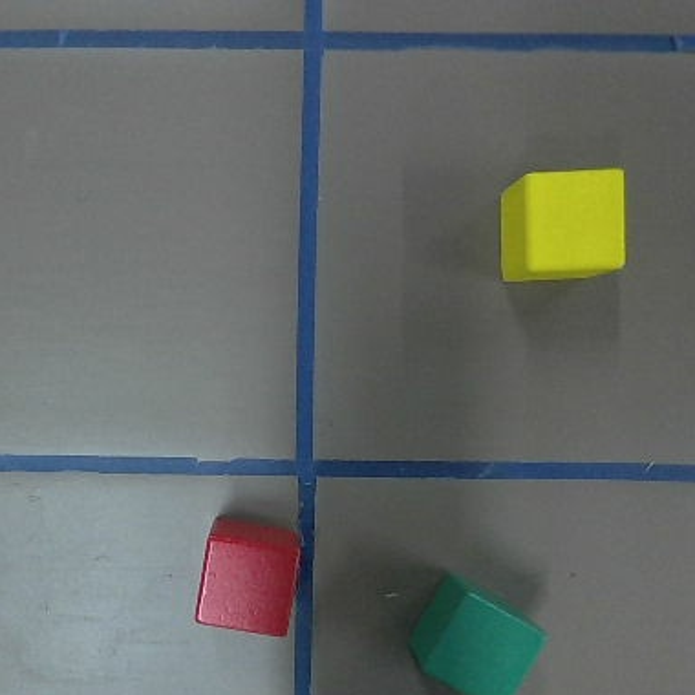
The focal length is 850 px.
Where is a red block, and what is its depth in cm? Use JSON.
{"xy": [253, 558], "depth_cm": 44.1}
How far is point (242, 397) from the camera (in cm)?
48.7
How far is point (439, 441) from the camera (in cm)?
48.6
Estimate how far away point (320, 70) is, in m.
0.47
